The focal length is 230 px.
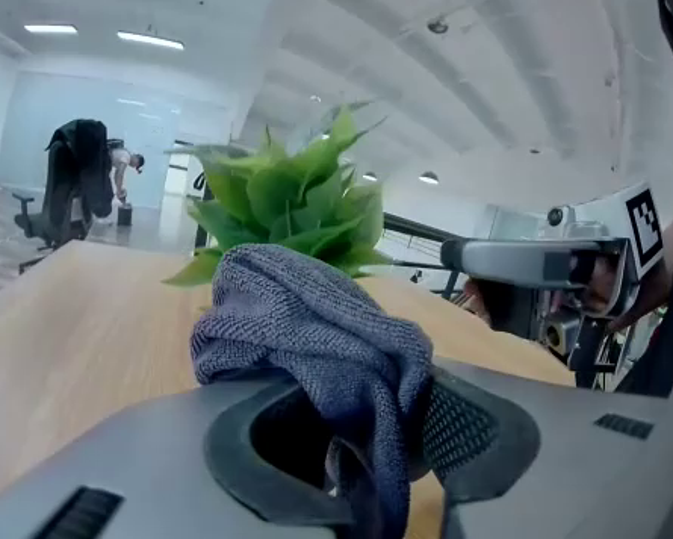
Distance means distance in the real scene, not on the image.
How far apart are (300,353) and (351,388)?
0.086 feet

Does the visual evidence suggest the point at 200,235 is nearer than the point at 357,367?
No

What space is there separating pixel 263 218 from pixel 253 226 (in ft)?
0.04

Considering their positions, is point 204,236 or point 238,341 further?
point 204,236

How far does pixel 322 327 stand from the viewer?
3.74 inches

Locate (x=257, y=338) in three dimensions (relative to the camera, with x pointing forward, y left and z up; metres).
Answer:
(0.091, 0.032, -0.028)

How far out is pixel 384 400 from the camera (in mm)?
90

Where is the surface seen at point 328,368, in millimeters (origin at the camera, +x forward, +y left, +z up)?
(92, 4, -41)

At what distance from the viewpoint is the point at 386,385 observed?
91mm

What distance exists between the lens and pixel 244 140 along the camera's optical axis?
5.21 meters

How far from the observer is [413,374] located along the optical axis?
0.295 feet

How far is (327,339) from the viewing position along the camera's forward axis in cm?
9.2

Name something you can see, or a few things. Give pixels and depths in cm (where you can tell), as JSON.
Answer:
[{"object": "office chair", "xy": [74, 171]}, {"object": "dark grey knitted cloth", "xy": [316, 347], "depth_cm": 9.1}]

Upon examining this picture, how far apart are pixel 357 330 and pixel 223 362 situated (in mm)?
59

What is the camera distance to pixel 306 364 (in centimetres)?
9.1

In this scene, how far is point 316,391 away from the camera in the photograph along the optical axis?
9.0cm

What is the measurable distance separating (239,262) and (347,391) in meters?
0.07
